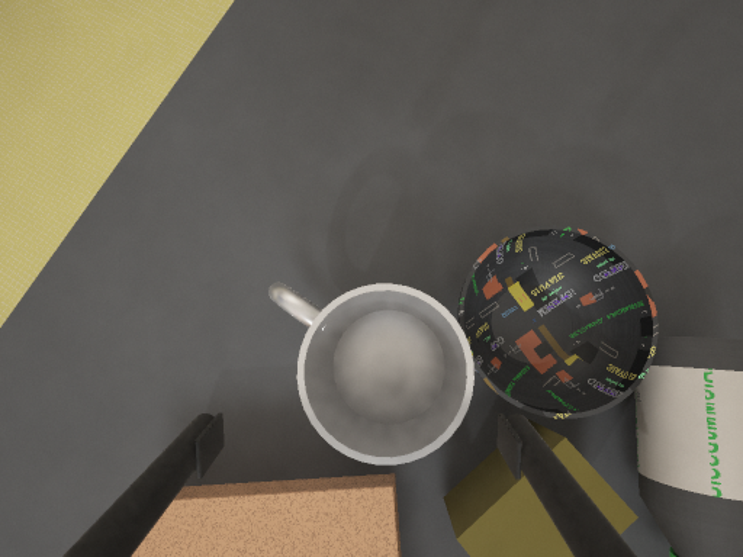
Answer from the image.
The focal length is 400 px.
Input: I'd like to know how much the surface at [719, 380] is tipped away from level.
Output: 16°.
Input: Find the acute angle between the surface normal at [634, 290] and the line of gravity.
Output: 81°.
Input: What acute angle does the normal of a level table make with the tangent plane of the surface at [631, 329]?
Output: 19°.
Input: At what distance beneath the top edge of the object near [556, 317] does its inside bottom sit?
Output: 4.0 cm.
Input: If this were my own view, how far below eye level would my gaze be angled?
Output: 79°.
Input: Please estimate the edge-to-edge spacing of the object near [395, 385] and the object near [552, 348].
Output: 0.4 cm.
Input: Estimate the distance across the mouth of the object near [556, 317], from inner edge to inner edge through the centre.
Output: 9.5 cm.
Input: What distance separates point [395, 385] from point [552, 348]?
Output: 9.7 cm.
